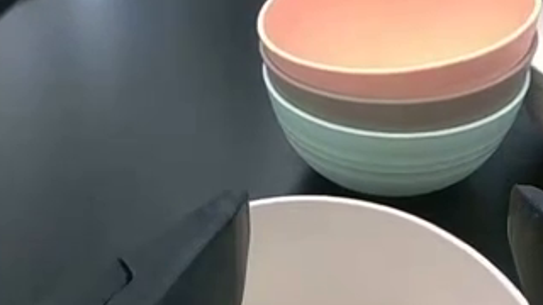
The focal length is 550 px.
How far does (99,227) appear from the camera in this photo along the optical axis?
342 mm

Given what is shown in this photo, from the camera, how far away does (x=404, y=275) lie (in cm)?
23.1

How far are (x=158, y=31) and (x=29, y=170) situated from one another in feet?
0.71

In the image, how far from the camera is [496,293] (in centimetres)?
19.6

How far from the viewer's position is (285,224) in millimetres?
242

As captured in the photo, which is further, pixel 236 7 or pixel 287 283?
pixel 236 7

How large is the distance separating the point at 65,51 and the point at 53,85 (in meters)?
0.07

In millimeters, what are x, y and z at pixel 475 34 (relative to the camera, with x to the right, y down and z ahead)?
(132, -76, 340)

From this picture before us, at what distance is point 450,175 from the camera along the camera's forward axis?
291 mm

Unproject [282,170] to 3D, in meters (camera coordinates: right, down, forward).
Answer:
(0.008, 0.011, 0.366)

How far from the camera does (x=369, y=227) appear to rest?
0.767 feet

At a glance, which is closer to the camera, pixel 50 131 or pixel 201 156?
pixel 201 156

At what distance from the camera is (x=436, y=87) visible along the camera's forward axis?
0.25 m

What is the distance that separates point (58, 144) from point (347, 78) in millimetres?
249

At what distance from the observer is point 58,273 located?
31.6 centimetres

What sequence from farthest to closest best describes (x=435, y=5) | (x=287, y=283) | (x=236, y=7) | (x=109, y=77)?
(x=236, y=7) → (x=109, y=77) → (x=435, y=5) → (x=287, y=283)

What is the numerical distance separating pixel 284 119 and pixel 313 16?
0.294 ft

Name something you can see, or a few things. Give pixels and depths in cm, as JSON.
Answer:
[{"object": "olive-grey bowl", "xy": [445, 102], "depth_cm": 25.4}, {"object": "mint green bowl", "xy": [397, 156], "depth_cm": 27.6}, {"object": "salmon-orange bowl", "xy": [399, 12], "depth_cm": 37.0}]
